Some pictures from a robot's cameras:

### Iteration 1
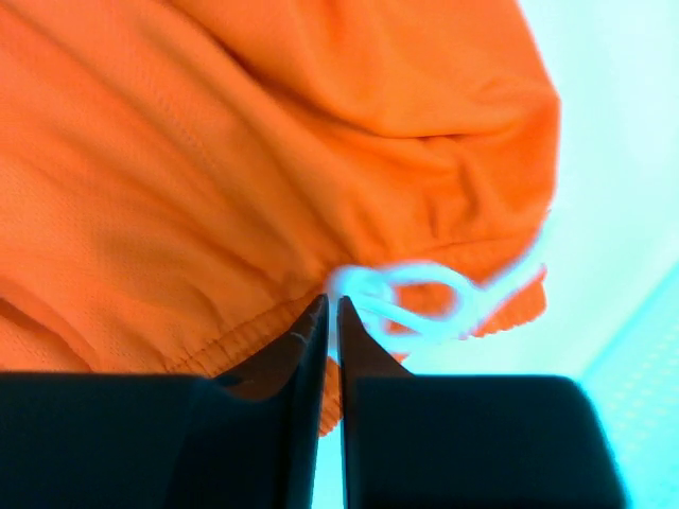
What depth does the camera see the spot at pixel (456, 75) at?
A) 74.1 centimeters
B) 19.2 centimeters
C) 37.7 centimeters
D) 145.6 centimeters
B
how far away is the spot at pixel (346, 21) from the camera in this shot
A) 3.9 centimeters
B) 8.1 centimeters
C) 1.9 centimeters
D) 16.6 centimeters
D
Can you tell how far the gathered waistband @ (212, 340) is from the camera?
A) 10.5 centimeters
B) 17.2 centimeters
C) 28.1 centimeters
B
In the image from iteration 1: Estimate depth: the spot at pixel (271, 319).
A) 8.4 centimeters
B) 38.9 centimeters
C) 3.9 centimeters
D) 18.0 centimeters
D

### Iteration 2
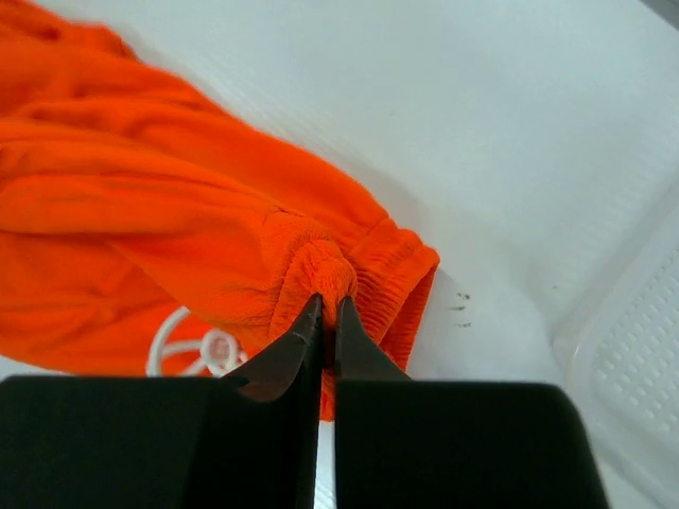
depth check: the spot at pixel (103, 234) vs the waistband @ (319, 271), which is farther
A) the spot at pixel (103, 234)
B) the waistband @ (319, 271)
A
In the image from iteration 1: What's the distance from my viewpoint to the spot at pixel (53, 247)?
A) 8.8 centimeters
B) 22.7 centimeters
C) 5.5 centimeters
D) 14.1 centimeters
D
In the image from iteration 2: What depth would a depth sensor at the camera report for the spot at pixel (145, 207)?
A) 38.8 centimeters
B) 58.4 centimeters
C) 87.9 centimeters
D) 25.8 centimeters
D

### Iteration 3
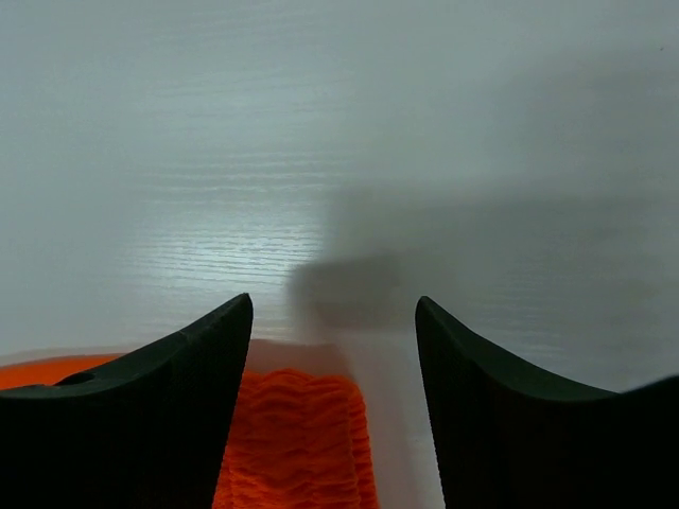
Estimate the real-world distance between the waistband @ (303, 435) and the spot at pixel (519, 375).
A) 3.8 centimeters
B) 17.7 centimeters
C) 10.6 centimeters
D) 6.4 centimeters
C
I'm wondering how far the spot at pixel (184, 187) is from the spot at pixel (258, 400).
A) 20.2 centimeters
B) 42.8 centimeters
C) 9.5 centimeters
C
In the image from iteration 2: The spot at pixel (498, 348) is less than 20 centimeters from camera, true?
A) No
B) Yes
A

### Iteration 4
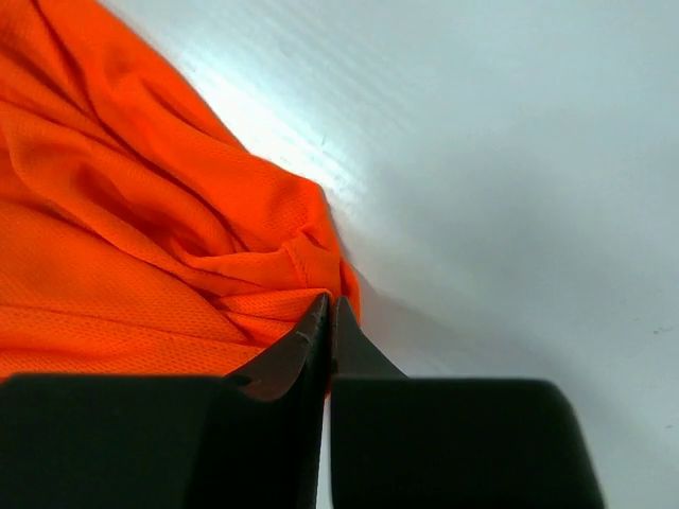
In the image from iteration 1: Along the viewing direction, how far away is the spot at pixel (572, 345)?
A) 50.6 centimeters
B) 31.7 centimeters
B
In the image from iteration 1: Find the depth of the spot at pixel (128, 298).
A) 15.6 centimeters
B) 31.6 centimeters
A
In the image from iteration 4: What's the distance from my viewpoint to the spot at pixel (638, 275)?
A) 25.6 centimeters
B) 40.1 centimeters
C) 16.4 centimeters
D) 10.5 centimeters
C
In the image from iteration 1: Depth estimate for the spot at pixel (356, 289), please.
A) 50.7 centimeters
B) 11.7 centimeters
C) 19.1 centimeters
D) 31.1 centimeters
C
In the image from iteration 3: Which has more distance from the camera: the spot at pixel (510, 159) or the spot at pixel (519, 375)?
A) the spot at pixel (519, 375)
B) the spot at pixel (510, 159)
B
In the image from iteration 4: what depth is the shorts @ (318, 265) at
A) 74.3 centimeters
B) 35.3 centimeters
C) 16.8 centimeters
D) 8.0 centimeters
C
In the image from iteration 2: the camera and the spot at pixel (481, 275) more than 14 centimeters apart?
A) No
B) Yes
B
